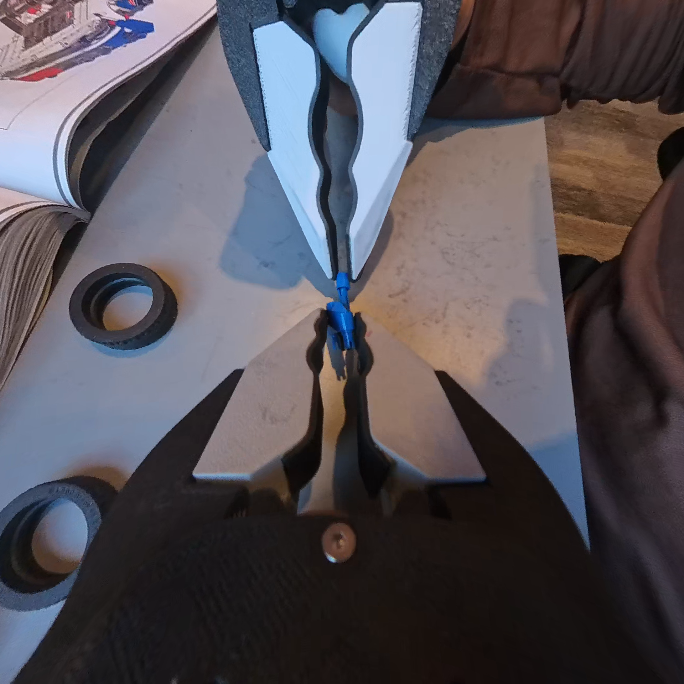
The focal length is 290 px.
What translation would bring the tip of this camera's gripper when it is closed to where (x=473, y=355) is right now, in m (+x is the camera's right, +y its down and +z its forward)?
(0.076, 0.022, 0.012)

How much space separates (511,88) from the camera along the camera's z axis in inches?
8.08

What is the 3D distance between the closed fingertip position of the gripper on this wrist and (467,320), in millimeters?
77

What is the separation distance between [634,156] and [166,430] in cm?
192.7

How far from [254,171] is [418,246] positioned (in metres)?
0.115

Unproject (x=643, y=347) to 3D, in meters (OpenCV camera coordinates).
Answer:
(0.171, 0.003, 0.163)

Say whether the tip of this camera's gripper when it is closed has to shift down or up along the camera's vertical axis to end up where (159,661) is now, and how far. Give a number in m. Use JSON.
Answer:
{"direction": "down", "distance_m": 0.058}

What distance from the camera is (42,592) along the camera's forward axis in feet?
0.342

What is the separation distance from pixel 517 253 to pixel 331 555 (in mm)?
203

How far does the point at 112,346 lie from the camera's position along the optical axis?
13.4cm

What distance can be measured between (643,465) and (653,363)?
0.055m

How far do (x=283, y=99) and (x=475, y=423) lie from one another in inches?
5.63

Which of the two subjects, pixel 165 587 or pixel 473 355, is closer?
pixel 165 587

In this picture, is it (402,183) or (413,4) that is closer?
(413,4)

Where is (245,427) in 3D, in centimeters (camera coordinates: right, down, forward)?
(-2.5, 2.2, 7.5)

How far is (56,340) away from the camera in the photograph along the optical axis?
0.143 m

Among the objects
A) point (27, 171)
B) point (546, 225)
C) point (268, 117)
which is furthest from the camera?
point (546, 225)

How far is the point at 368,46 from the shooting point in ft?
0.353

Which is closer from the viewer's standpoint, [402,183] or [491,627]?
[491,627]

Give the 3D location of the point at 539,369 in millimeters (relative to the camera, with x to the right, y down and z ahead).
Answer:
(114, 16, 166)

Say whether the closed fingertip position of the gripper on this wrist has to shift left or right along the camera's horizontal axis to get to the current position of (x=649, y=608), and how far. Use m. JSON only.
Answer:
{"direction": "right", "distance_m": 0.167}

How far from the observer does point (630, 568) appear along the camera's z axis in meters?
0.161

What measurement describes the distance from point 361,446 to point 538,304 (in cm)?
16.3

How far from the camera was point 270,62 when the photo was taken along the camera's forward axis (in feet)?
0.379

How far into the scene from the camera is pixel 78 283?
0.138m

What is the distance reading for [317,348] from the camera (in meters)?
0.109

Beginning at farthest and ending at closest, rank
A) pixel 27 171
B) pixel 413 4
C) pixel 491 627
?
pixel 27 171
pixel 413 4
pixel 491 627
